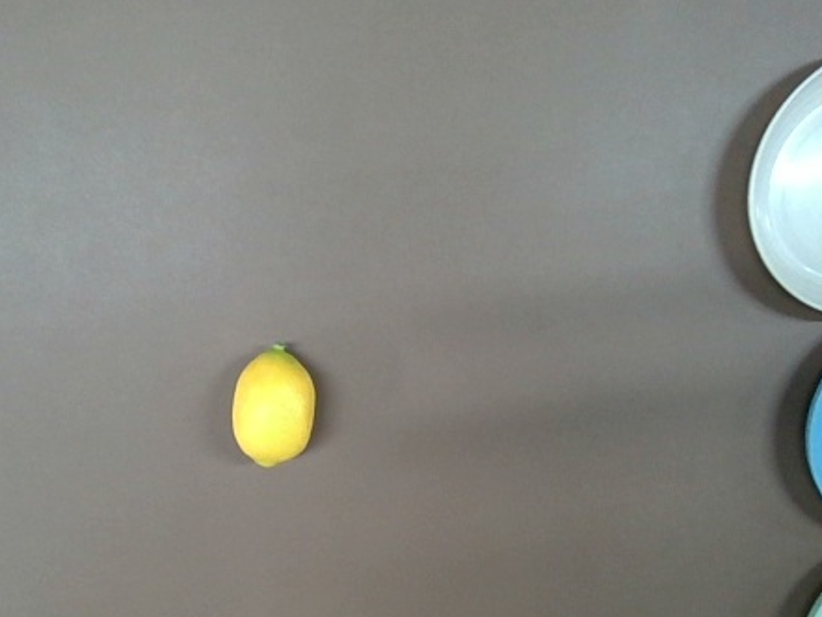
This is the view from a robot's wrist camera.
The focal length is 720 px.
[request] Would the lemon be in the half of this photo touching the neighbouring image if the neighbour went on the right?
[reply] no
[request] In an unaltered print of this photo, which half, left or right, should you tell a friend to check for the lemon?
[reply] left
